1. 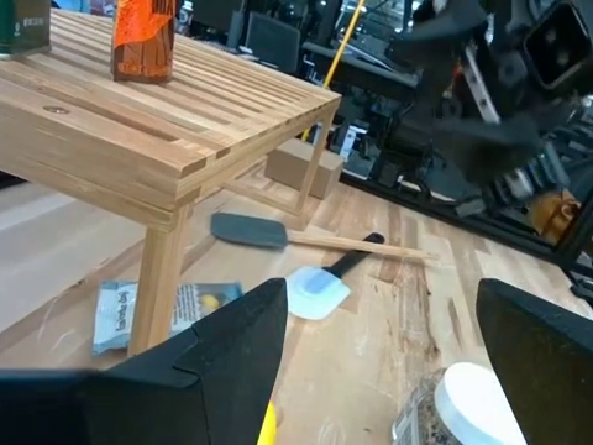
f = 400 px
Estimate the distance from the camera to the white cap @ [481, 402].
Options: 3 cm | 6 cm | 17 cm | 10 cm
17 cm
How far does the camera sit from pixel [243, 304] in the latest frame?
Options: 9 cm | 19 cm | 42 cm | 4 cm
9 cm
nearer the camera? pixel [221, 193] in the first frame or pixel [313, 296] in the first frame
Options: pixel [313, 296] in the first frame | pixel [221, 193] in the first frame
pixel [313, 296] in the first frame
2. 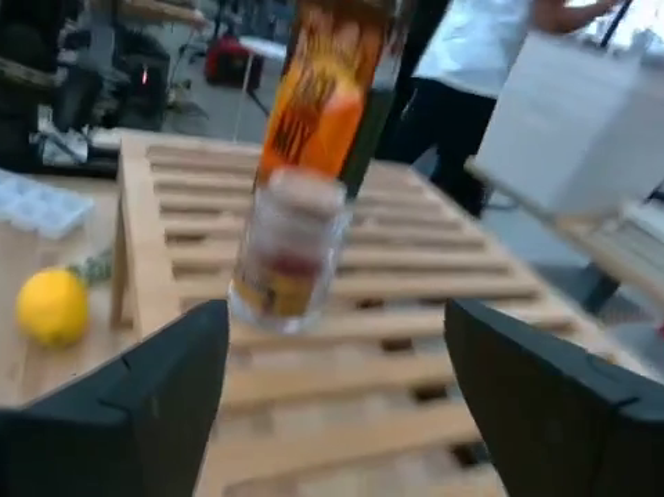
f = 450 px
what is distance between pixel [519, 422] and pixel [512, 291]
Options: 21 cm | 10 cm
21 cm
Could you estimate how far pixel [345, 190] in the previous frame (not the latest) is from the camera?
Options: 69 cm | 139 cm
69 cm
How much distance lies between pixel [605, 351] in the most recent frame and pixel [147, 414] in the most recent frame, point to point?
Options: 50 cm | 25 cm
25 cm
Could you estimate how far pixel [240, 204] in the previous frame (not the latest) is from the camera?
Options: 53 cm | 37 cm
53 cm
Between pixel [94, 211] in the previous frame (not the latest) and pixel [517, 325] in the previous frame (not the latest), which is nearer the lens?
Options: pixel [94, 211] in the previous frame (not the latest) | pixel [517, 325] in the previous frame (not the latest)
pixel [517, 325] in the previous frame (not the latest)
